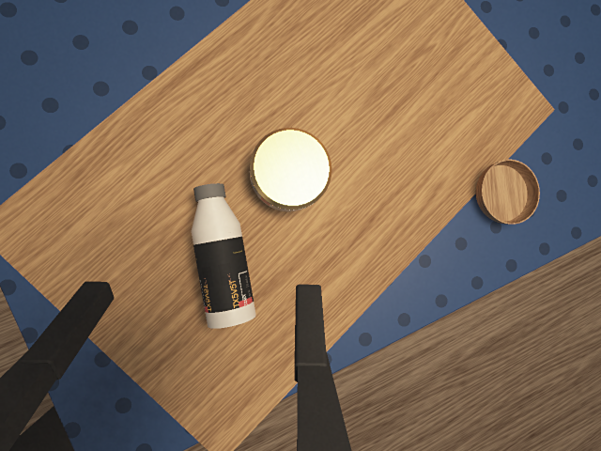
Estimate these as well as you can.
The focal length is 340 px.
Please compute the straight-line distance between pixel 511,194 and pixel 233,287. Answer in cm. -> 35.3
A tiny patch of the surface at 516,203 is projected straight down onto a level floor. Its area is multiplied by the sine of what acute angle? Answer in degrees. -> 90
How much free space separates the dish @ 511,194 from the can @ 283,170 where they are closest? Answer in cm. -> 18.5
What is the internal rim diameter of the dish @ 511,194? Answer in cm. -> 7.5
